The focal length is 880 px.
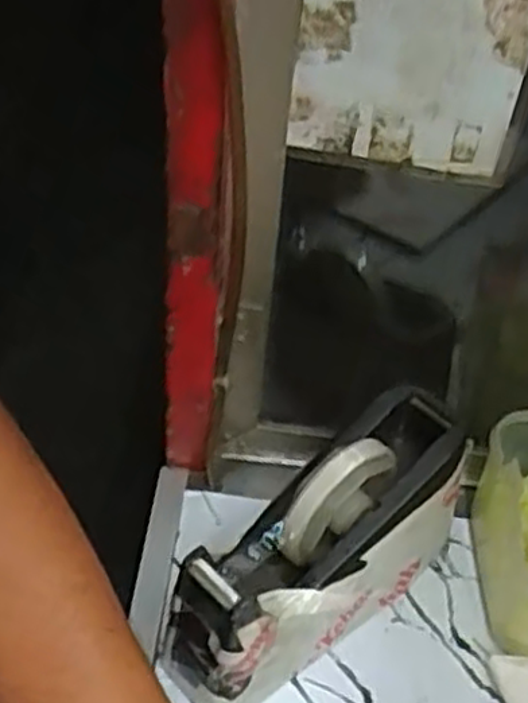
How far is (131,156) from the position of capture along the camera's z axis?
47.9cm

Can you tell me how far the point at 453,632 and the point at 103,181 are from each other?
13.41 inches

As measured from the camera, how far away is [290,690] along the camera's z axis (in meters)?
0.502

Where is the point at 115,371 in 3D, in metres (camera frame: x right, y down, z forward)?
(-0.099, 0.013, 0.591)

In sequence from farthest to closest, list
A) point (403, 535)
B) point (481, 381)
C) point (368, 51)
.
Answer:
point (481, 381)
point (403, 535)
point (368, 51)

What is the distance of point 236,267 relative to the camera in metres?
0.488

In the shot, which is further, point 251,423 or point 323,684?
point 251,423

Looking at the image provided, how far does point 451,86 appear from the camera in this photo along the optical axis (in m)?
0.409

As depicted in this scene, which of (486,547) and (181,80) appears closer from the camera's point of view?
(181,80)

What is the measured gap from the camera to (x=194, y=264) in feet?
1.590

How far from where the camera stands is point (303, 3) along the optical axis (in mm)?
391

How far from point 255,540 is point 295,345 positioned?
184mm

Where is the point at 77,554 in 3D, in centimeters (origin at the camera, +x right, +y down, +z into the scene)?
(-8.6, 9.3, 40.6)

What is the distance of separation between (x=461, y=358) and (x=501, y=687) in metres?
0.260

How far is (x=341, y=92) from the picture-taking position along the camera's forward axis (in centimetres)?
41.6

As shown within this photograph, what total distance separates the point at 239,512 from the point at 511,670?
0.645 ft

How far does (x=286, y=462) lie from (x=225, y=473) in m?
0.043

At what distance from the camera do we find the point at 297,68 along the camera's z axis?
41.5 cm

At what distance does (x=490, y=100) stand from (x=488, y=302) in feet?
1.017

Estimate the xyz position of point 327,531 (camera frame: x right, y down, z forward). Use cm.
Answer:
(3.6, 10.1, 49.4)

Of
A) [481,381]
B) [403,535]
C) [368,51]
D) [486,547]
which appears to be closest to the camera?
[368,51]

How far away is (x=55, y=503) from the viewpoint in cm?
41.9

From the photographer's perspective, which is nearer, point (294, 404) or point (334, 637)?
point (334, 637)
